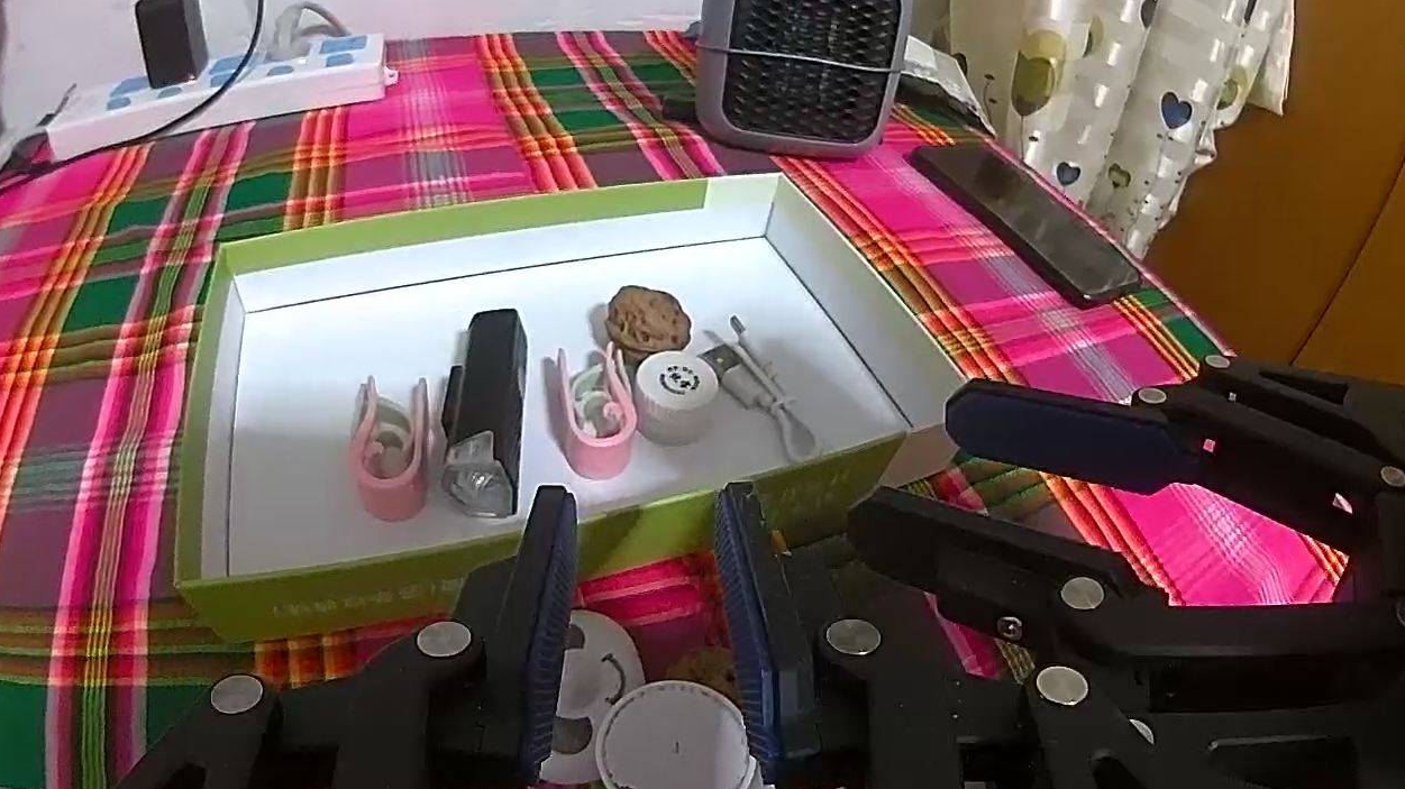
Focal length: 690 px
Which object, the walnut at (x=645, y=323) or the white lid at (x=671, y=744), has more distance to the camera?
the walnut
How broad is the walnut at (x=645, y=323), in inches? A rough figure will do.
1 inch
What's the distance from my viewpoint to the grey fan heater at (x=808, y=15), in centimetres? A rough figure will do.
34 centimetres
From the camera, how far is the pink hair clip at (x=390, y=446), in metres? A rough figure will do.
0.20 metres
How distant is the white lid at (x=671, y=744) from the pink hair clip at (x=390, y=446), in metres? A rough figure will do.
0.12 metres
